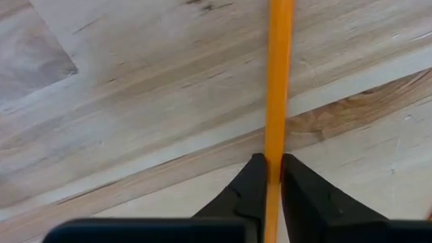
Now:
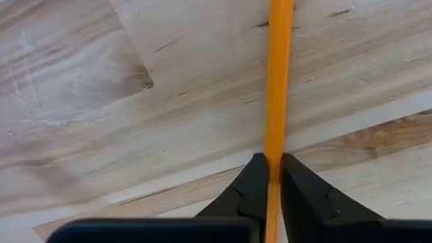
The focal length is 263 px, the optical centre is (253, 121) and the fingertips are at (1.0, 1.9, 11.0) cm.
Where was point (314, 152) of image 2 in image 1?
[261, 136]
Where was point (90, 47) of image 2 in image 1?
out of view
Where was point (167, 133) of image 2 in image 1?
[100, 124]
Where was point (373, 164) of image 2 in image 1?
[320, 146]
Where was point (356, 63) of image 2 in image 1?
[293, 42]
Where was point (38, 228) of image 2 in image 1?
out of view
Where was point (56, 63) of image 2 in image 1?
out of view
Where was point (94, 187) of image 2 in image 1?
[26, 187]
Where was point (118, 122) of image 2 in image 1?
[42, 114]
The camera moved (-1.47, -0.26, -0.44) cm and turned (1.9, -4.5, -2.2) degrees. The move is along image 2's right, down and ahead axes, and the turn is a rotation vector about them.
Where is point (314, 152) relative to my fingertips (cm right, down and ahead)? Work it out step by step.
In image 1: (261, 136)
Lens distortion: small
With the camera's turn undone = (261, 136) rotated by (-1.9, 4.5, 2.2) degrees = (281, 146)
Disparity in x = 281 - 314 = -33 px
Pixels from centre = 281 - 253 = 28 px
Depth = (focal length · move right - pixels from centre · move ahead) / disparity = (263 · (-1.47) - 28 · (-0.44)) / (-33) = (-386.61 - (-12.32)) / (-33) = -374.29 / (-33) = 11.3 cm
Right of the camera = (x - centre x) · depth / focal length = (314 - 253) · 11.3 / 263 = 2.6 cm
Down from the camera = (y - centre y) · depth / focal length = (152 - 121) · 11.3 / 263 = 1.3 cm
From the fingertips = (right, down, depth) - fingertips = (2.6, 1.3, 11.3) - (1.0, 1.9, 11.0) = (1.6, -0.6, 0.3) cm
Is that point where the fingertips would close? maybe
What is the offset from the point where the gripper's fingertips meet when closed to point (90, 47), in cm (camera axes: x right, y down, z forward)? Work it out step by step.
In image 1: out of view, so can't triangulate
Estimated depth ≈ 9.3 cm
Right of the camera = (x - centre x) · depth / focal length = (90 - 253) · 9.3 / 263 = -5.8 cm
Down from the camera = (y - centre y) · depth / focal length = (47 - 121) · 9.3 / 263 = -2.6 cm
From the fingertips = (right, down, depth) - fingertips = (-5.8, -2.6, 9.3) - (1.0, 1.9, 11.0) = (-6.8, -4.5, -1.7) cm
Is that point where the fingertips would close? no
